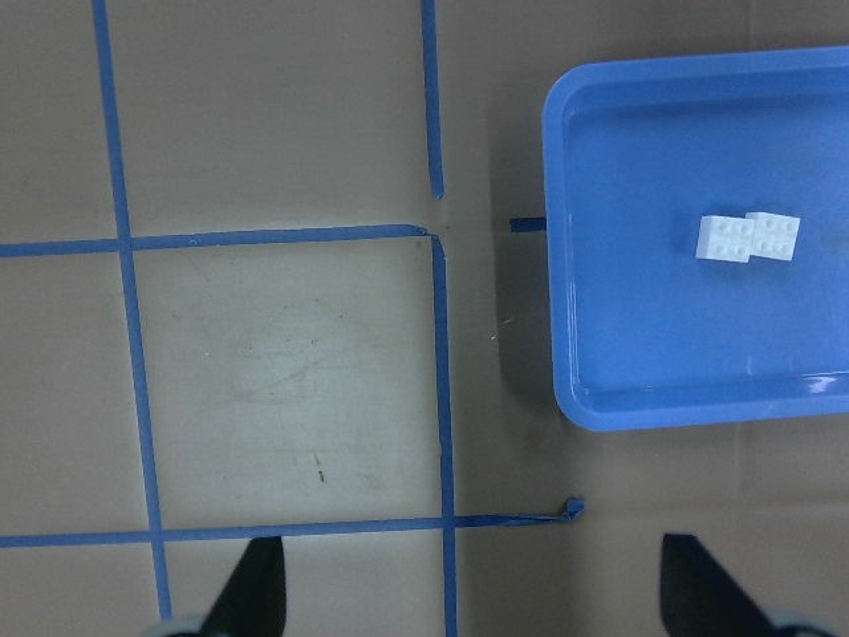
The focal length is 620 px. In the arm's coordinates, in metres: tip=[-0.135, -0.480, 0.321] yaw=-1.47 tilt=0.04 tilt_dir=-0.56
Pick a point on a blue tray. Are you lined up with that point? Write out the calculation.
Blue tray: pixel (670, 337)
Going straight down, the gripper lands at: (437, 359)
Error right in the picture: about 0.185 m
Error up in the picture: about 0.012 m
Picture right, in the arm's axes = (cos(yaw), sin(yaw)) = (cos(-1.47), sin(-1.47)) = (0.101, -0.995)
Picture up, in the arm's axes = (-sin(yaw), cos(yaw)) = (0.995, 0.101)
Move = error right * picture right + error up * picture up = 0.185 * (0.101, -0.995) + 0.012 * (0.995, 0.101) = (0.031, -0.183) m
Goal = tip + move = (-0.135, -0.480) + (0.031, -0.183) = (-0.104, -0.663) m
Distance to move = sqrt(0.031^2 + (-0.183)^2) = 0.186 m
Lined up (within 0.02 m)? 0.186 >= 0.02, so no
